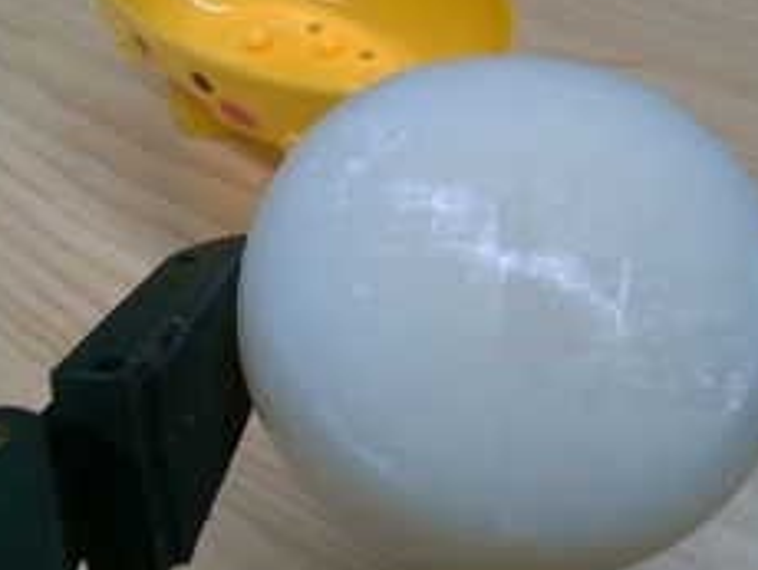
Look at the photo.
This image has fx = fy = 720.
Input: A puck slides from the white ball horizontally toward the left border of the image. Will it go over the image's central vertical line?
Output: Yes
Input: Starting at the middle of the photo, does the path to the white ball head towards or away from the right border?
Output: Towards
